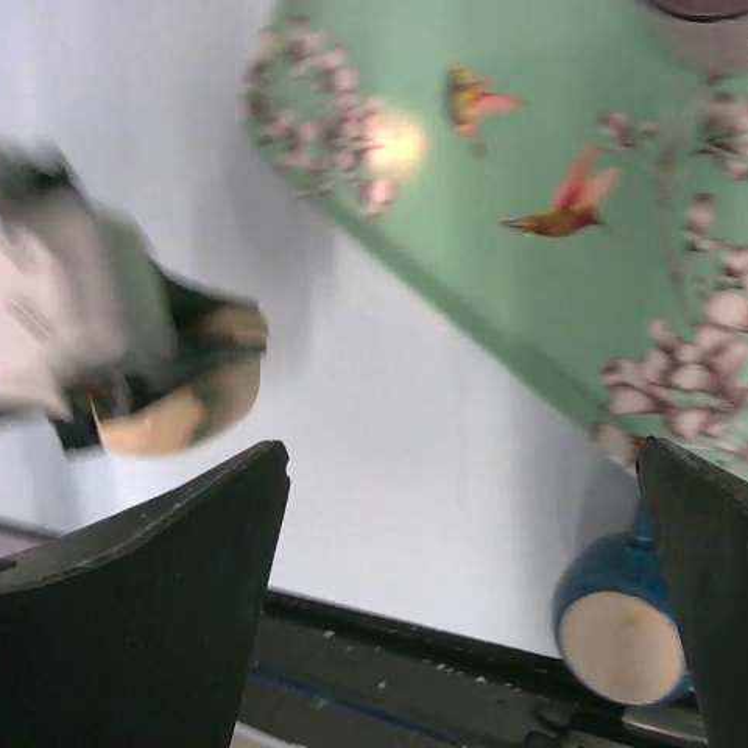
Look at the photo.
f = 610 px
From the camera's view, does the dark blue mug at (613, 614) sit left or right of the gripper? Right.
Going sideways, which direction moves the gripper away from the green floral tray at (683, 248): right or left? Left.
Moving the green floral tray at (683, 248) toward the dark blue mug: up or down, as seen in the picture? Down.
